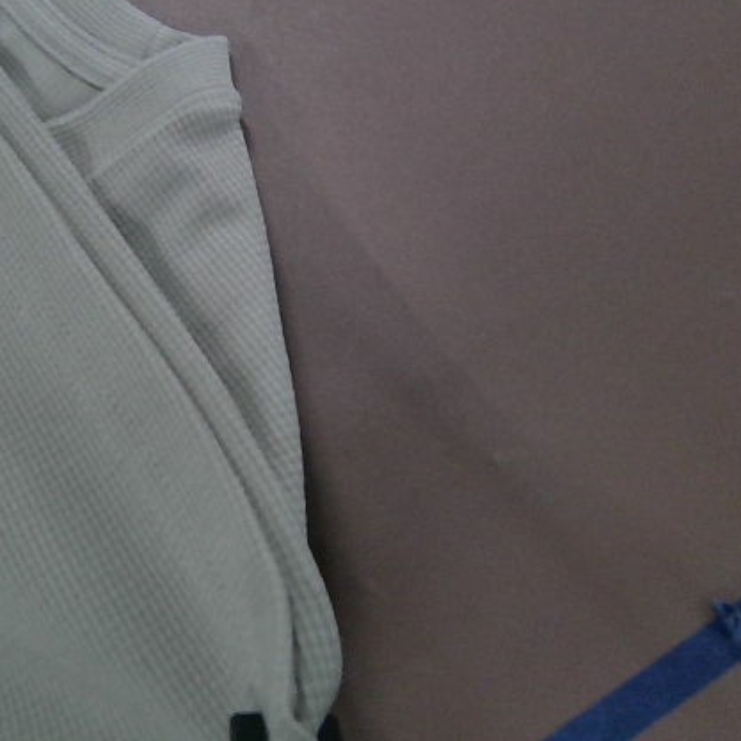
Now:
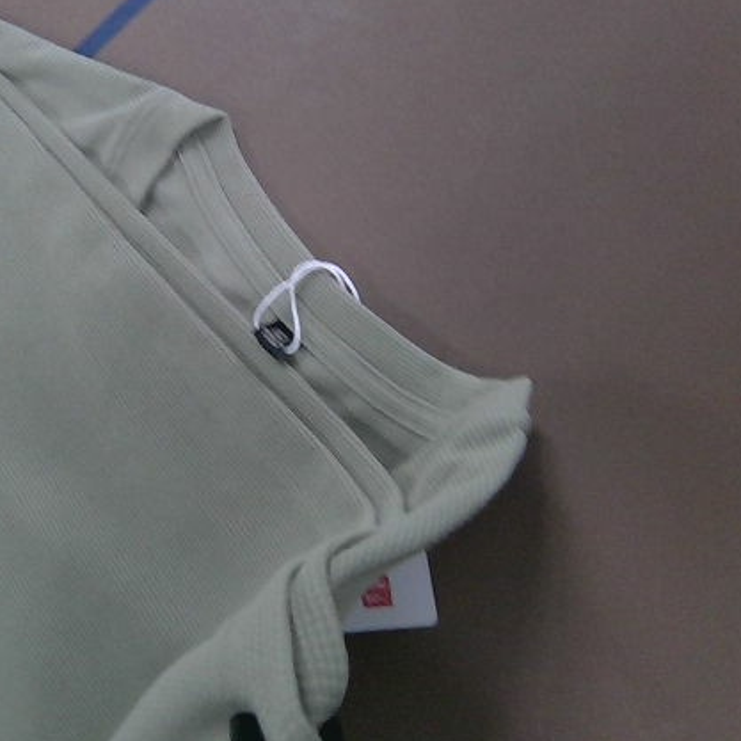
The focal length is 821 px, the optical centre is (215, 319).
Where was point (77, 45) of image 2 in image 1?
out of view
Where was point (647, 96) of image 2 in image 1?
out of view
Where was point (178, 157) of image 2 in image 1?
out of view
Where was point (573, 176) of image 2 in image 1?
out of view
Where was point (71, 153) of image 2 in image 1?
out of view
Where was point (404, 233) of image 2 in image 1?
out of view
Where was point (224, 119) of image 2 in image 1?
out of view
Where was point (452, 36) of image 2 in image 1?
out of view
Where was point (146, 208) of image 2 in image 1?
out of view
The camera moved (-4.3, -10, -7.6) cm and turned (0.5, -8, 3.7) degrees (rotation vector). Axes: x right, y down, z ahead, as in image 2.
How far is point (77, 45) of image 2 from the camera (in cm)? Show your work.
In image 1: out of view, so can't triangulate
Estimated depth ≈ 37.1 cm
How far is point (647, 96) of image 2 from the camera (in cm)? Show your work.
In image 1: out of view, so can't triangulate
Estimated depth ≈ 29.3 cm
